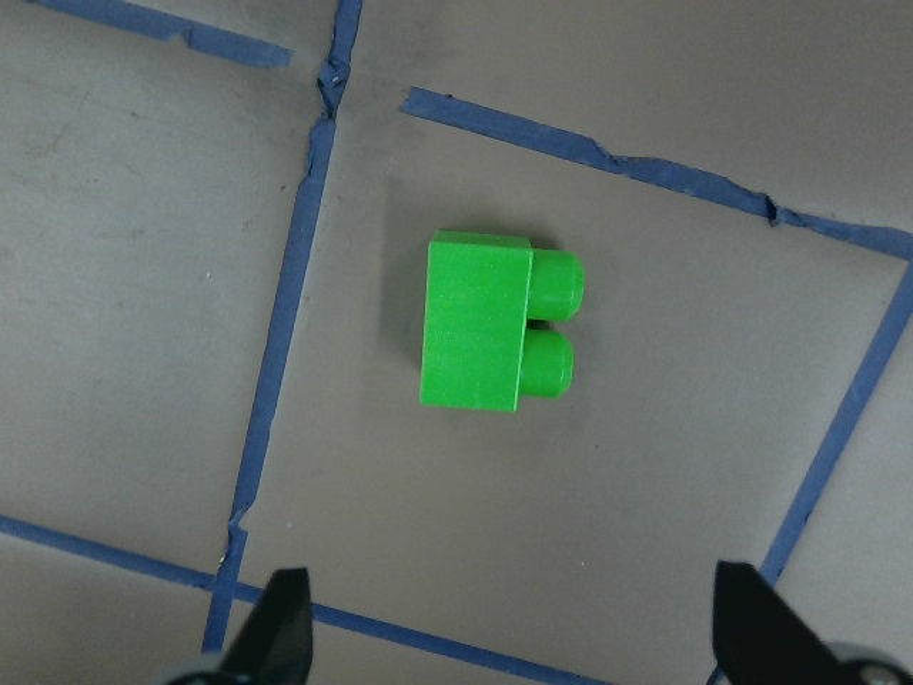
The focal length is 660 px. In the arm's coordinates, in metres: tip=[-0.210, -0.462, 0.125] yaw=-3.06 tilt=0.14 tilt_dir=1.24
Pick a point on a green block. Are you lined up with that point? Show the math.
Green block: at (492, 284)
Where the gripper would land: (503, 405)
Offset right in the image ≈ -0.004 m
Offset up in the image ≈ 0.058 m
Image right, in the arm's axes = (cos(yaw), sin(yaw)) = (cos(-3.06), sin(-3.06)) = (-0.997, -0.082)
Image up, in the arm's axes = (-sin(yaw), cos(yaw)) = (0.082, -0.997)
Move = offset right × image right + offset up × image up = -0.004 × (-0.997, -0.082) + 0.058 × (0.082, -0.997) = (0.009, -0.057) m
Goal = tip + move = (-0.210, -0.462) + (0.009, -0.057) = (-0.201, -0.519) m
Distance to move = √(0.009² + (-0.057)²) = 0.058 m
Lined up (within 0.02 m)? 0.058 ≥ 0.02, so no
